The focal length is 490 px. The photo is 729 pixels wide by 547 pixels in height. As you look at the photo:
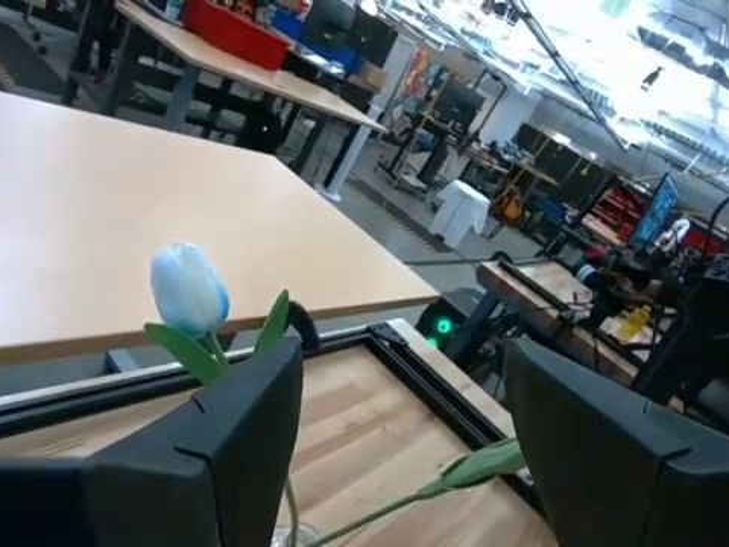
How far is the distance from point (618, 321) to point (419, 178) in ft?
13.674

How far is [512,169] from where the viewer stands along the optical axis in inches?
217.40

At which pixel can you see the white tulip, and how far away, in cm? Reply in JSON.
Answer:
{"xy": [187, 289], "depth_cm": 22.8}

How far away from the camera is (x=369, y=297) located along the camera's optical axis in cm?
101.3

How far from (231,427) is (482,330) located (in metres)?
2.019

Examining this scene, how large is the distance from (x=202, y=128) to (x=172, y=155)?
7.831 ft

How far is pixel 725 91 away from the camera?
4616 millimetres

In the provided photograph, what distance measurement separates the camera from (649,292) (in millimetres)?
1583

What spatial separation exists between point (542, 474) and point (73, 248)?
736 mm

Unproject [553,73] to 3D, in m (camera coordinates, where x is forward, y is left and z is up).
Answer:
(5.382, -2.073, 2.192)

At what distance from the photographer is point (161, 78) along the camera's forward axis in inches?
105.52

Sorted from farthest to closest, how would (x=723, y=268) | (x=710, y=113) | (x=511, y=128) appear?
(x=511, y=128), (x=710, y=113), (x=723, y=268)

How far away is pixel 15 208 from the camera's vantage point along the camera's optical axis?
69.2cm

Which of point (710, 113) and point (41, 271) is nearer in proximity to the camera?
point (41, 271)

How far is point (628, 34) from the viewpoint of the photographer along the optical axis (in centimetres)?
493.0

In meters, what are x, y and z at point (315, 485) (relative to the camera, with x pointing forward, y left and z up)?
(0.527, 0.054, -0.229)

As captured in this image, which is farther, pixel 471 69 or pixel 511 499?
pixel 471 69

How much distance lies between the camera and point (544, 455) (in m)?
0.087
